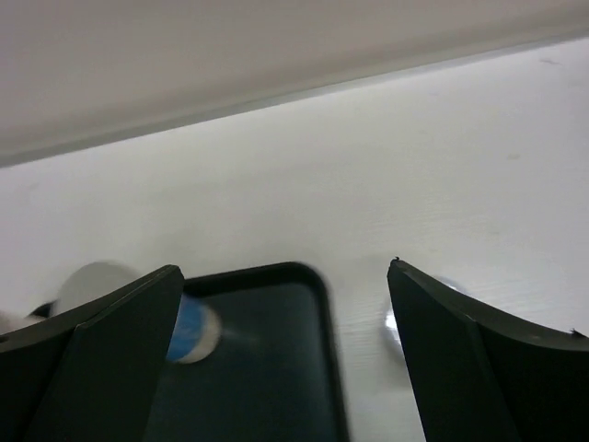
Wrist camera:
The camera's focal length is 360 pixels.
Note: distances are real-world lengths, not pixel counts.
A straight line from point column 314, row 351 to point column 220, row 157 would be 10.2in long.
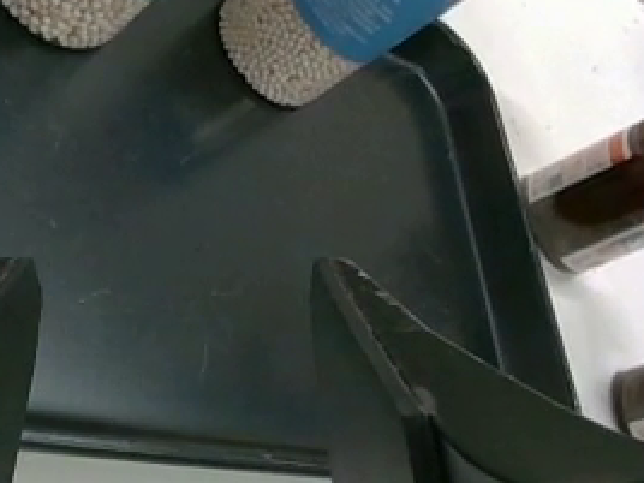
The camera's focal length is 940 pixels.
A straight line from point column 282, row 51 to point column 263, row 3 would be 0.8in long.
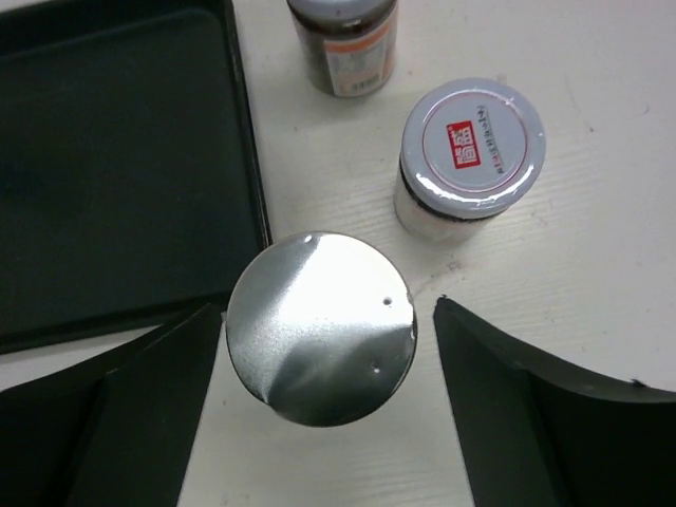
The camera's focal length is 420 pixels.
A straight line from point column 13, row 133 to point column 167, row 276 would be 6.6in long.
